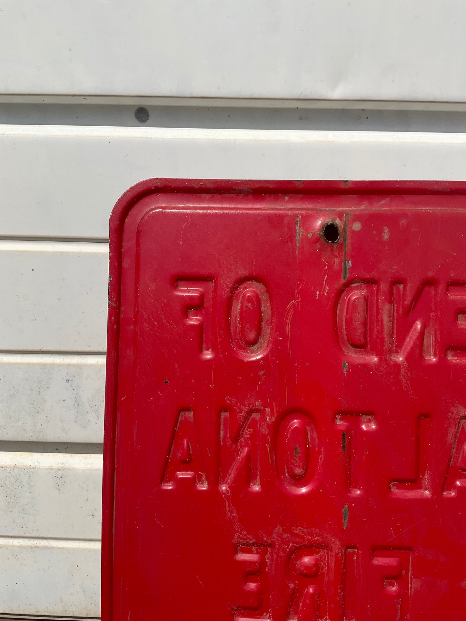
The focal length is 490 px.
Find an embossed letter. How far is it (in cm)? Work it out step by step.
Location: (184, 454)
Edges: (183, 477), (186, 410)
Apparent span = √((186 - 183)² + (477 - 410)²) = 67 px
Actual span ≈ 4.7 cm
Distance from the camera = focal length · actual span / apparent span = 490 · 4.7 / 67 = 34.4 cm
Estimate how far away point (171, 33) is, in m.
0.404
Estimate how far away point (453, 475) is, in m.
0.338
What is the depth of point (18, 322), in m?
0.442
